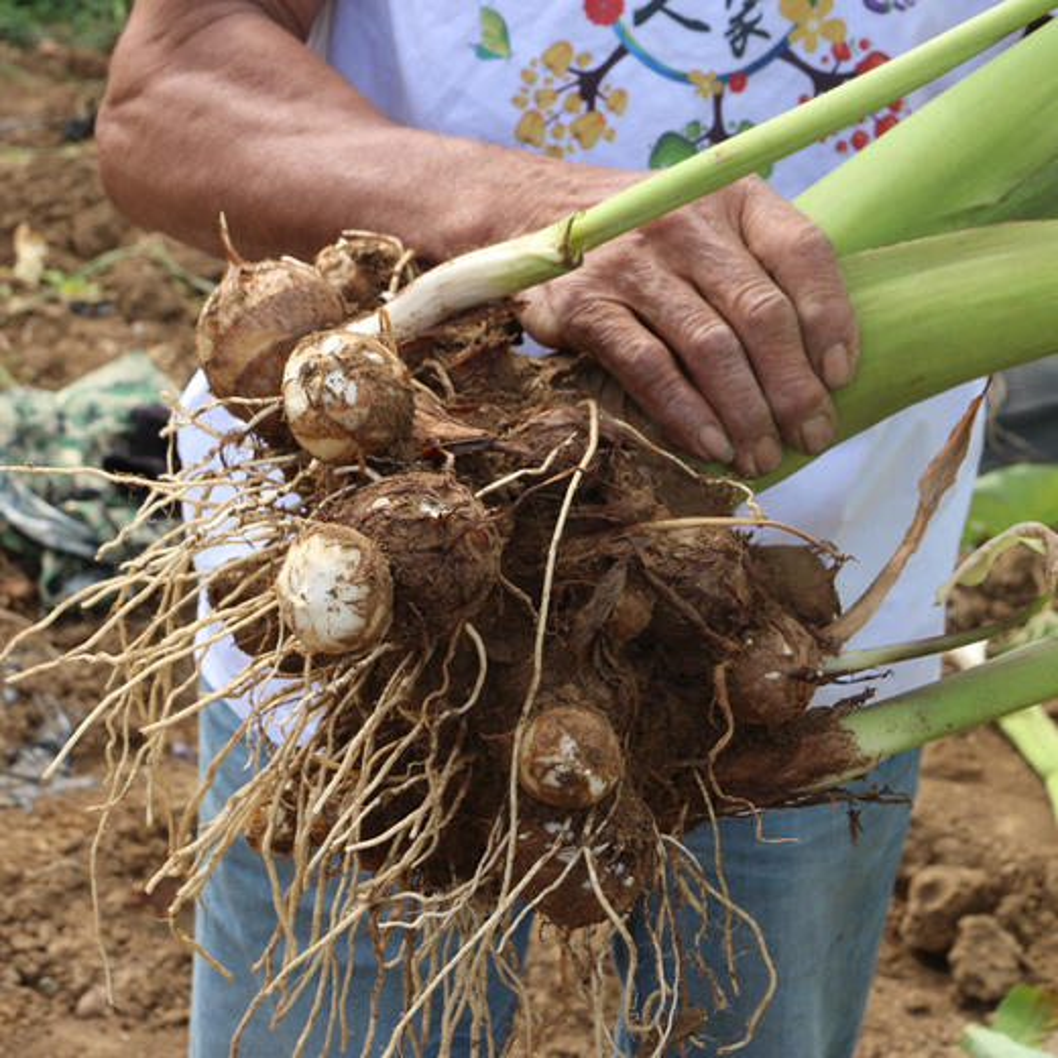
The photo places the blue jeans at (766, 879) at a depth of 1077 millimetres.
